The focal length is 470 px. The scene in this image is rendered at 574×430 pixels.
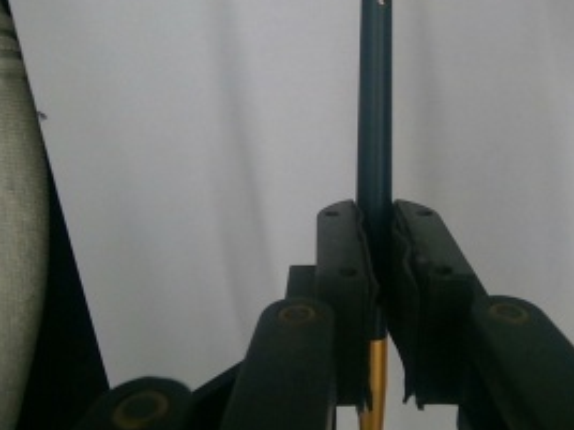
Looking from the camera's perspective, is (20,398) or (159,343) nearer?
(159,343)

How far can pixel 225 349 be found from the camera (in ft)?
0.630

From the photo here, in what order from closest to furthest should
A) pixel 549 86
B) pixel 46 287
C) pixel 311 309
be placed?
pixel 311 309 → pixel 549 86 → pixel 46 287

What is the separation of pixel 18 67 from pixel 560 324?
0.860 feet

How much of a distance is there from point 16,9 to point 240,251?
120mm

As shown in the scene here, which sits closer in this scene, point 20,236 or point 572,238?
point 572,238

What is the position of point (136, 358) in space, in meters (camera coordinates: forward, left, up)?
(0.194, 0.060, -0.058)

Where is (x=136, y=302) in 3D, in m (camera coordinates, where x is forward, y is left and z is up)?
(0.190, 0.059, -0.035)

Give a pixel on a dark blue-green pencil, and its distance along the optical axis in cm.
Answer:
[375, 80], 8.3 cm

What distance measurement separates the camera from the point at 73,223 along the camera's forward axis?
0.186 metres

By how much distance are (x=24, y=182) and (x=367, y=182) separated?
0.193 metres

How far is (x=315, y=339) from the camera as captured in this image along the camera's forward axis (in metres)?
0.064

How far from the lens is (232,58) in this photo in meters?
0.175

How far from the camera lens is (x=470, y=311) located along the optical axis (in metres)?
0.070

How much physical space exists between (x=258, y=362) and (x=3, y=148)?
20.2 centimetres

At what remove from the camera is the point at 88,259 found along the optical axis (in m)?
0.188

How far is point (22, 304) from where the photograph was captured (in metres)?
0.235

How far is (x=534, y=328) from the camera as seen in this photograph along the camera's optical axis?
0.209ft
